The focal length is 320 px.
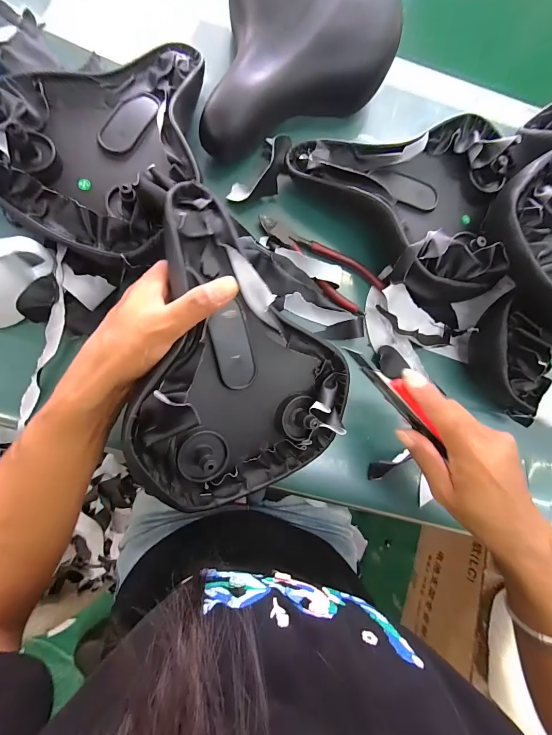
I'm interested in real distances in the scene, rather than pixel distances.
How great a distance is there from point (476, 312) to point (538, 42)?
39.50 inches

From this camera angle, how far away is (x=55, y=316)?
29.6cm

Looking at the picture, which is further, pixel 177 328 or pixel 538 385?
pixel 538 385

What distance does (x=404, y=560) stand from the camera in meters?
1.080

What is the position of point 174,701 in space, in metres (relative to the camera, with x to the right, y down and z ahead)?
(-0.044, 0.145, 0.137)

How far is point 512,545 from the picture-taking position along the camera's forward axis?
8.81 inches

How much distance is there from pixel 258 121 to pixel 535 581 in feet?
1.539

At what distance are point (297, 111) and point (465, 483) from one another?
397 mm

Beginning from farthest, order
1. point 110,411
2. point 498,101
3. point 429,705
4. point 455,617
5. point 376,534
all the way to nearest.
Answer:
point 376,534, point 455,617, point 498,101, point 110,411, point 429,705

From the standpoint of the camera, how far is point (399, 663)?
177 mm

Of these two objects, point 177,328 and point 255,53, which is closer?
point 177,328

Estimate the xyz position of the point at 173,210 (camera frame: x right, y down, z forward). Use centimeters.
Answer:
(-7.5, -11.5, 23.0)

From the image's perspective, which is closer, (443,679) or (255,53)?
(443,679)

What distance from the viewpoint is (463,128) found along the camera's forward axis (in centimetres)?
32.4

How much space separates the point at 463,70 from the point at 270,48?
3.141ft

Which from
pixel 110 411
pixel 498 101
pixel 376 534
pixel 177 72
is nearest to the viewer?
pixel 110 411

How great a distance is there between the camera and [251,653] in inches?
6.05

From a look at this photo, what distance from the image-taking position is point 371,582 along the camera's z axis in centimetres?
105.9

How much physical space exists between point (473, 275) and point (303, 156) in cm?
20.9

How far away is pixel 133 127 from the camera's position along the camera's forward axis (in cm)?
29.8

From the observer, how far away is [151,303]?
22.1 centimetres

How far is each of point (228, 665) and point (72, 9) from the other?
0.644 m

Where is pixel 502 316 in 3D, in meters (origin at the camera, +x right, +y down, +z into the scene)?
(0.222, -0.050, 0.309)
